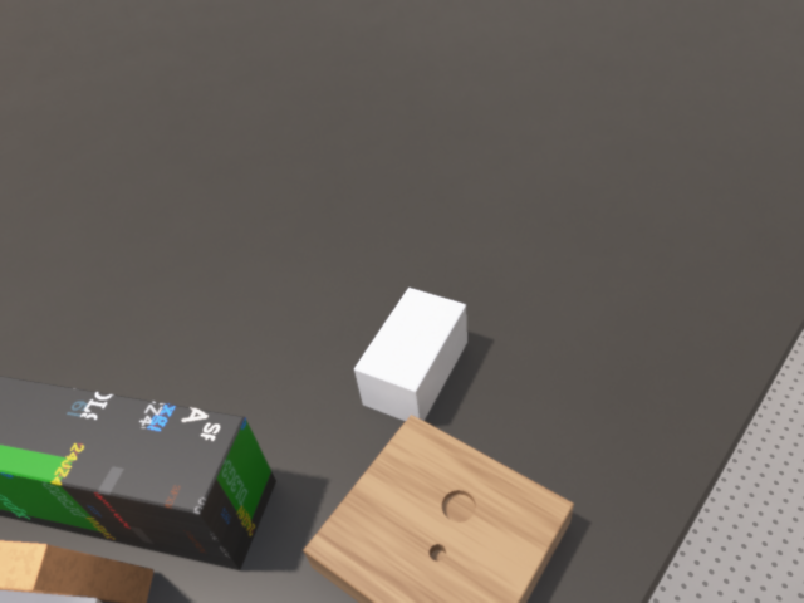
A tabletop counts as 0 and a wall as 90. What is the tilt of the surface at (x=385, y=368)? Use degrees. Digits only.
0

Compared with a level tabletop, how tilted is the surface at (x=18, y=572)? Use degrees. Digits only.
15

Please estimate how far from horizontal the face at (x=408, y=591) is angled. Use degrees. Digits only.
0

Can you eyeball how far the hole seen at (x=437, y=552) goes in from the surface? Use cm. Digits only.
0.6

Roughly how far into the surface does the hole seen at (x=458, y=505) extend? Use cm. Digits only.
0.4

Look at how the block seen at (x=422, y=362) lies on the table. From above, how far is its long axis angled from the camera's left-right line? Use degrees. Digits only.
63

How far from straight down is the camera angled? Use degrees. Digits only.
44

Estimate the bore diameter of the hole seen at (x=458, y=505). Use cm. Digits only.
1.5

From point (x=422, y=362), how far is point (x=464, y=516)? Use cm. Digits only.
7.5

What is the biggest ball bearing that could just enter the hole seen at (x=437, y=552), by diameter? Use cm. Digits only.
0.7

